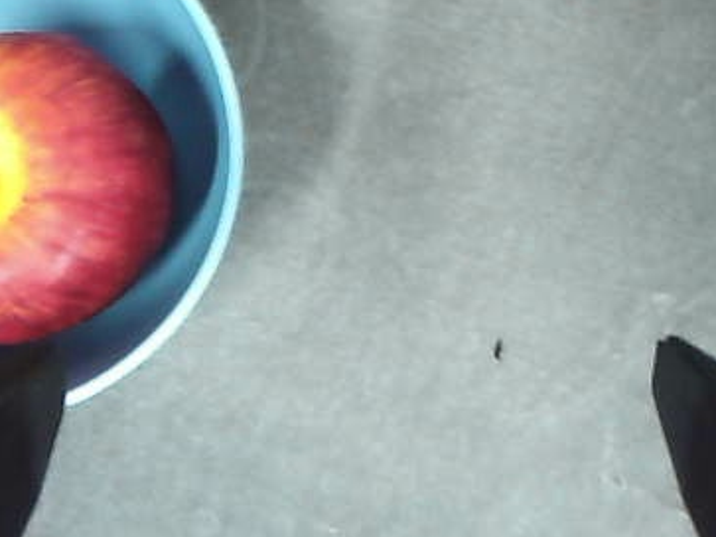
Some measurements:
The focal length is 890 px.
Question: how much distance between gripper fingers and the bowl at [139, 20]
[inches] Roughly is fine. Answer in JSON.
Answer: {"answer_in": 6}

